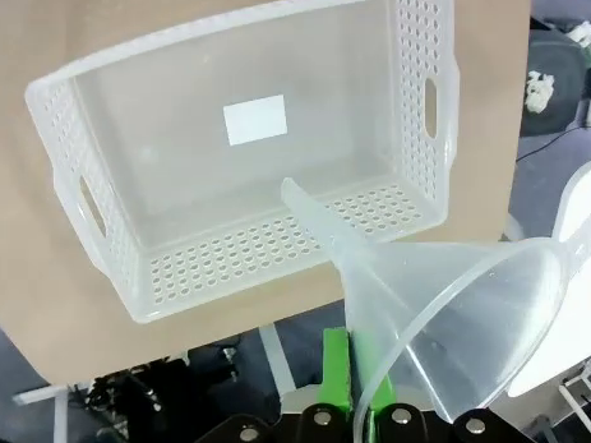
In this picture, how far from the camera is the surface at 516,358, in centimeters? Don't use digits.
Fifteen centimetres
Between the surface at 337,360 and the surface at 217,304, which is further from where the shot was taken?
The surface at 217,304
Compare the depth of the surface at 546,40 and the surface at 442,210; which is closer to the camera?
The surface at 442,210
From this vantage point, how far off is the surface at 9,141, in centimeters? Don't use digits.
Thirty-two centimetres
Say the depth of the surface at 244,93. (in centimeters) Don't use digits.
Thirty-seven centimetres
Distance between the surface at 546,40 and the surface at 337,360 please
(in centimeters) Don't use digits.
One hundred thirteen centimetres
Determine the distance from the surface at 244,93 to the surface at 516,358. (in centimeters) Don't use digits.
Twenty-nine centimetres
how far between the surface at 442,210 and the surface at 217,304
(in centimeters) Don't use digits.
Twenty-five centimetres
